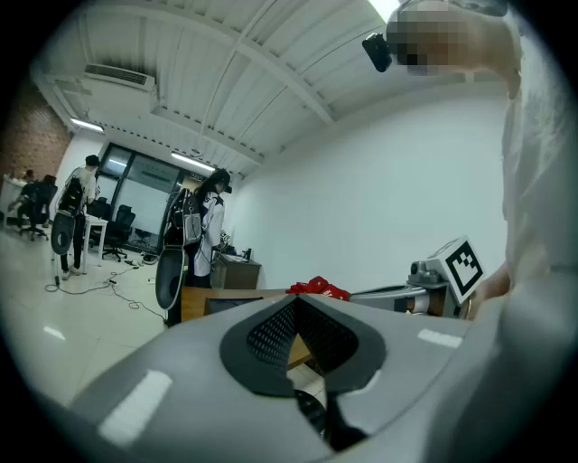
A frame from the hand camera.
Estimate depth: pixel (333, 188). 1309 mm
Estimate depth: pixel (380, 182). 975 mm
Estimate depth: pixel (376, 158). 1032 mm
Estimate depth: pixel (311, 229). 1395 mm
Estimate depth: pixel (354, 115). 1302 mm
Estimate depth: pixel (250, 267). 1742 mm
